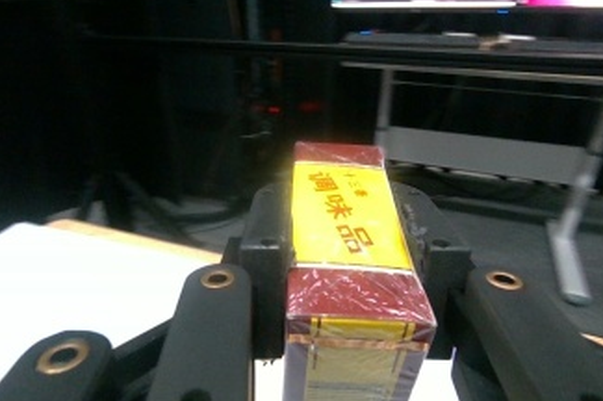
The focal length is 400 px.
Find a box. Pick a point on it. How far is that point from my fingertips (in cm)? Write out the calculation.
Where the fingertips would meet: pixel (328, 221), depth ~ 11.2 cm
Box: pixel (360, 322), depth ~ 6.4 cm
Ahead = object depth - fingertip depth = 6.4 - 11.2 = -4.8 cm
Right of the fingertips ~ 0.1 cm
Down from the fingertips ~ 1.3 cm
Distance = sqrt(ahead**2 + right**2 + down**2) = sqrt((-4.8)**2 + 0.1**2 + 1.3**2) = 5.0 cm
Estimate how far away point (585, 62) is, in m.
0.88
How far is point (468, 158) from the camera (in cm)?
165.7
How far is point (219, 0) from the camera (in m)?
1.40
